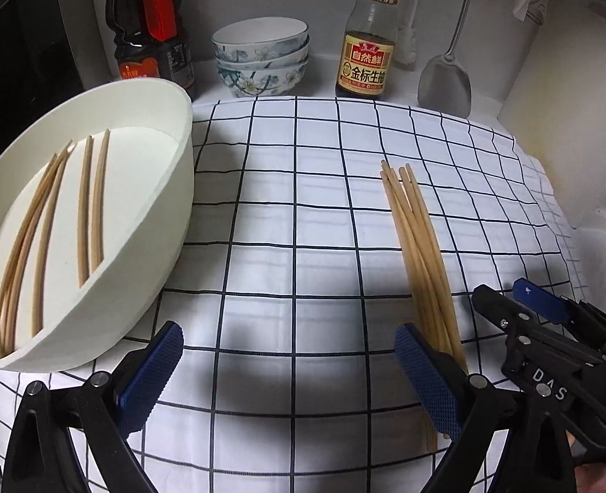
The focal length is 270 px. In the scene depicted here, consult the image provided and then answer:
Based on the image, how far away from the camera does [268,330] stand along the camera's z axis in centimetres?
16.3

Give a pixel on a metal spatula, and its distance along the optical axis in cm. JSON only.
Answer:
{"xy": [444, 84], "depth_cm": 27.7}

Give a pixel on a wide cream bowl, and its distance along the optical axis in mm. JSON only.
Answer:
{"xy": [176, 202], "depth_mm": 138}

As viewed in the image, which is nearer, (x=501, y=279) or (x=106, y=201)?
(x=106, y=201)

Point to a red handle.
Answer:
[160,7]

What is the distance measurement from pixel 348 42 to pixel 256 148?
183 mm

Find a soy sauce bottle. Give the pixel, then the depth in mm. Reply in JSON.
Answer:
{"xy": [366, 45], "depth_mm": 241}

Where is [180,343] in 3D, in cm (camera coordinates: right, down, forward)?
(-5.3, 4.2, 10.2)

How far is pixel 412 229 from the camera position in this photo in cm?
21.2

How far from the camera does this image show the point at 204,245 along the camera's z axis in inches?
7.47

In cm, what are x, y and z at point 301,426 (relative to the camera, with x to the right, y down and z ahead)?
(0.0, 10.6, 13.2)

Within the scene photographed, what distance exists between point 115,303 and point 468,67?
560 millimetres

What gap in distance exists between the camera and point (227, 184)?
8.78 inches

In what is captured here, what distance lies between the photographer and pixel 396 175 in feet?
0.815

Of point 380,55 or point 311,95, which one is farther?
point 311,95

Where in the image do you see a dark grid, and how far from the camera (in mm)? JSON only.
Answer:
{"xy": [290, 228], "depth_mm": 205}

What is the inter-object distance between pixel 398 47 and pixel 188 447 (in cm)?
50.5

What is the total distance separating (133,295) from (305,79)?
0.364m

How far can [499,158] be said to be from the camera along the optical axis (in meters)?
0.286

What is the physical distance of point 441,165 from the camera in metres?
0.267

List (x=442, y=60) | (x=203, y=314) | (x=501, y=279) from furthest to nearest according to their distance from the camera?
(x=442, y=60) > (x=501, y=279) > (x=203, y=314)

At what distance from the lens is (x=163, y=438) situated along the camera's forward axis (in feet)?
0.377
